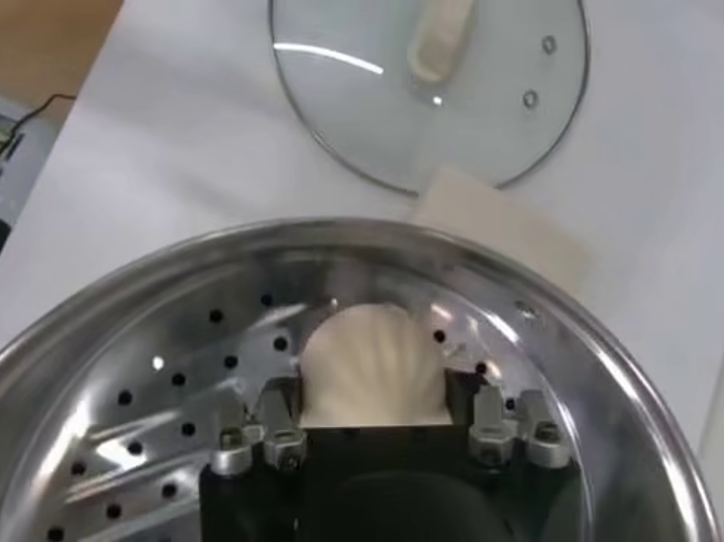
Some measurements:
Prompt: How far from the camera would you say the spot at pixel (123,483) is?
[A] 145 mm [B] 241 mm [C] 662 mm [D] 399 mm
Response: B

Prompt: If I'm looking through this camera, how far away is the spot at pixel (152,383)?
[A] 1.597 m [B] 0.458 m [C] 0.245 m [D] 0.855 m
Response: C

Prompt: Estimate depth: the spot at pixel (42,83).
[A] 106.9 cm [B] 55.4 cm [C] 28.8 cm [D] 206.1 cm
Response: A

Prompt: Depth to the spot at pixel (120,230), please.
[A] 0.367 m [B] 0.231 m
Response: A

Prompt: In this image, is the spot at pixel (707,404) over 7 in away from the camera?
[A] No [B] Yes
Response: B

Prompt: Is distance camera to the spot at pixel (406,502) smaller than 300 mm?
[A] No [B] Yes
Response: B

